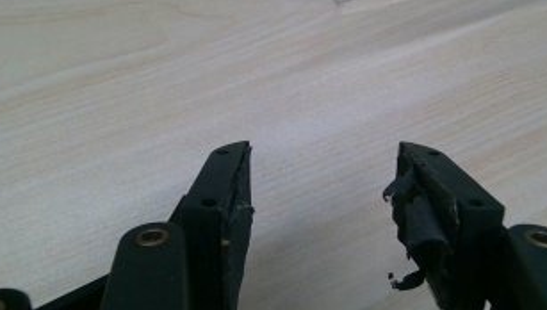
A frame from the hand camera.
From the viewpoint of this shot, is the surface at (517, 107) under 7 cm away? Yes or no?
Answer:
no
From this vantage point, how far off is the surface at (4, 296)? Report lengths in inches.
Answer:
2.4 in
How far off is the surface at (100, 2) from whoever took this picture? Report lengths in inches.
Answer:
6.9 in
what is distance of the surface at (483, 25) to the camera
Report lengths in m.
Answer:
0.180 m
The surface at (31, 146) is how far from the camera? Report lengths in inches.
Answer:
5.5 in
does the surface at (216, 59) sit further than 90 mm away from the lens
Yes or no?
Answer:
yes
